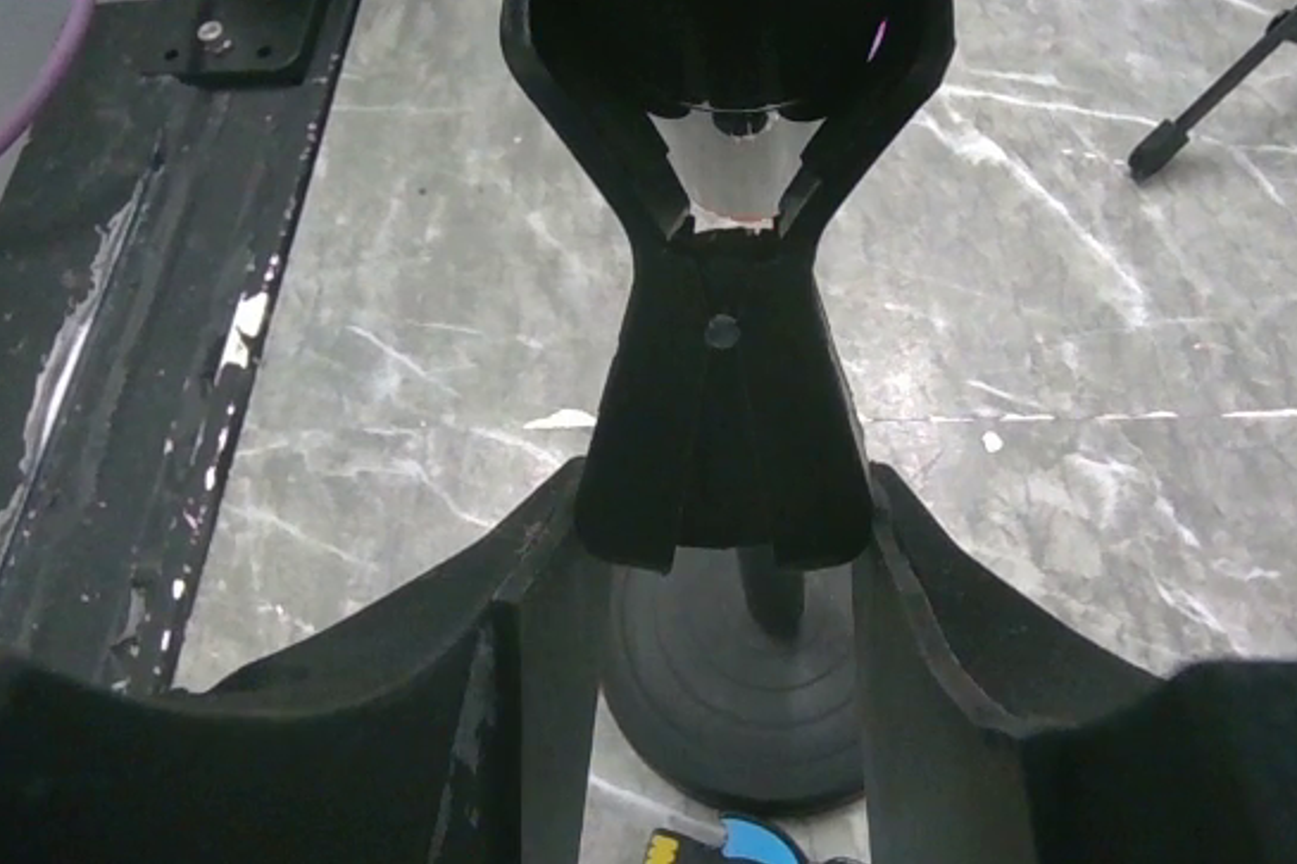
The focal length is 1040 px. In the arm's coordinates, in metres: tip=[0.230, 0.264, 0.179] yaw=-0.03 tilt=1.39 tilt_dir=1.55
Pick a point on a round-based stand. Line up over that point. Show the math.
Round-based stand: pixel (734, 636)
Spot straight below the gripper: (730, 489)
Offset right in the picture ≈ -0.013 m
Offset up in the picture ≈ 0.023 m (measured in the arm's xy plane; from this camera angle, the point appears below the landing spot)
Picture right, in the arm's axes = (cos(yaw), sin(yaw)) = (cos(-0.03), sin(-0.03)) = (1.000, -0.030)
Picture up, in the arm's axes = (-sin(yaw), cos(yaw)) = (0.030, 1.000)
Move = offset right * picture right + offset up * picture up = -0.013 * (1.000, -0.030) + 0.023 * (0.030, 1.000) = (-0.012, 0.023) m
Target = tip + move = (0.230, 0.264) + (-0.012, 0.023) = (0.218, 0.287) m
Length of the move = sqrt((-0.012)^2 + 0.023^2) = 0.026 m
Lined up before moving (within 0.02 m)? 0.026 >= 0.02, so no
